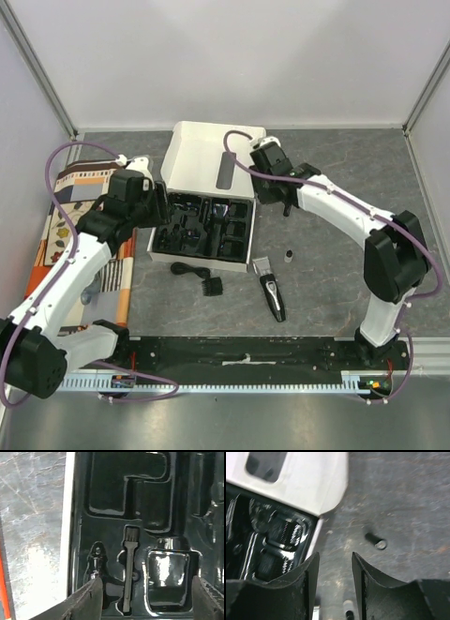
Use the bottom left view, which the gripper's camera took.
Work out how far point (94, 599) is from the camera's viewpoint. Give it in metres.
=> 0.126 m
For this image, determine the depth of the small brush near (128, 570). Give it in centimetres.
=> 26.3 cm
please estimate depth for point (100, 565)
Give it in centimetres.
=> 26.2 cm
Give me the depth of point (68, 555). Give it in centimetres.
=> 26.1 cm
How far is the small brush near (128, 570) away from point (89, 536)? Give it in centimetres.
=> 4.7 cm
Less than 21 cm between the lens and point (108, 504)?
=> No
